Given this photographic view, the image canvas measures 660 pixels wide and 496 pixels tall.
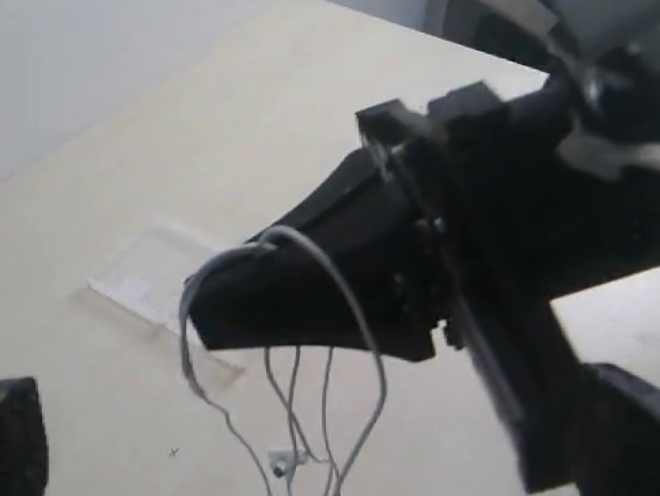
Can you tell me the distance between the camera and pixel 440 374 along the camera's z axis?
0.60 meters

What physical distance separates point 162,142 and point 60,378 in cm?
34.5

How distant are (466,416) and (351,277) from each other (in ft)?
1.30

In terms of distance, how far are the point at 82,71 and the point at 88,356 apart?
0.37 m

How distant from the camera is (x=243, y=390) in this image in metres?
0.58

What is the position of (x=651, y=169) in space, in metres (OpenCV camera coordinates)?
(0.095, -0.023, 0.205)

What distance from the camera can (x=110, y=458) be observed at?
0.53 metres

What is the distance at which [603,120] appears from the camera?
19.9cm

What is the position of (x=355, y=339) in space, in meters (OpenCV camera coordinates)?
(0.008, 0.031, 0.228)

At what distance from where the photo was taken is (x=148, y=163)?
0.79m

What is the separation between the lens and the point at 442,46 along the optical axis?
3.309 feet

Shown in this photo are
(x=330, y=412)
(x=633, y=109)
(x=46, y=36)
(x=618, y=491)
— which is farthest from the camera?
(x=46, y=36)

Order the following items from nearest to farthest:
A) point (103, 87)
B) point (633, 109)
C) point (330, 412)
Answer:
point (633, 109) < point (330, 412) < point (103, 87)

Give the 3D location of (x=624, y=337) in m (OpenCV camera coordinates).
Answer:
(0.273, 0.083, 0.644)

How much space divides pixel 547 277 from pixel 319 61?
2.652 feet

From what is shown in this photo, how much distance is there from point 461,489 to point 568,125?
399 mm

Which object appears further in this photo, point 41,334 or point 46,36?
point 46,36

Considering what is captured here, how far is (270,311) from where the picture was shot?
0.732 feet

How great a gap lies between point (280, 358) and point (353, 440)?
0.10 metres

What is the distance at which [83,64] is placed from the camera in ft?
2.57

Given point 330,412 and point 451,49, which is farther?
point 451,49

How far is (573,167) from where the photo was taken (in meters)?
0.21

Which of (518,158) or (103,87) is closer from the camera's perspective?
(518,158)
